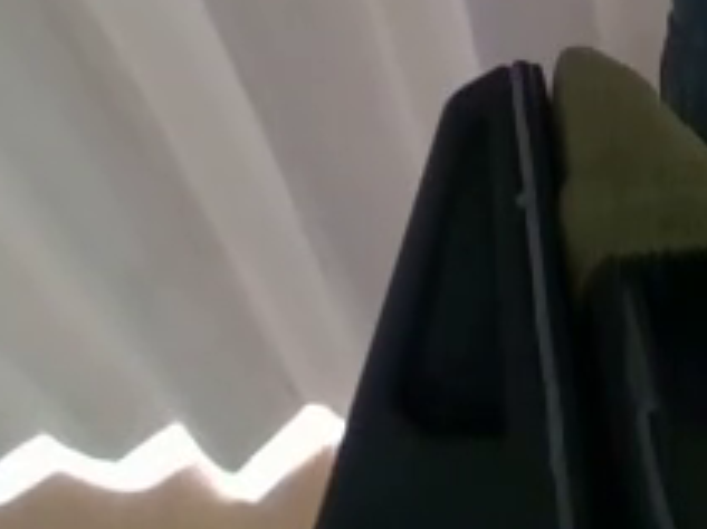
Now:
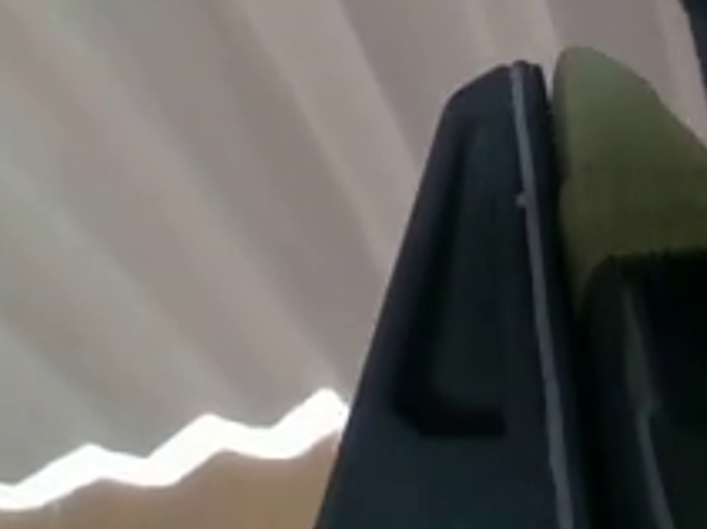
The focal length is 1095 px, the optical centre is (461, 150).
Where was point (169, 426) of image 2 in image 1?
out of view
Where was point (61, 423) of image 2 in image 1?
out of view
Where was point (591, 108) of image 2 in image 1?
on the gripper
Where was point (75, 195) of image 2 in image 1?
out of view
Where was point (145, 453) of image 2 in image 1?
out of view
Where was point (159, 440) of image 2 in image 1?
out of view
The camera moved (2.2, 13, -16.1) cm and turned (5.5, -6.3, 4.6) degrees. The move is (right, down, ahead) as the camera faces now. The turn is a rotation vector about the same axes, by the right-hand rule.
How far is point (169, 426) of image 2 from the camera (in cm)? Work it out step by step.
Same point in image 1: out of view, so can't triangulate
Depth ≈ 141.6 cm
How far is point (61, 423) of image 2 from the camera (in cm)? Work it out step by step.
Same point in image 1: out of view, so can't triangulate
Depth ≈ 140.9 cm
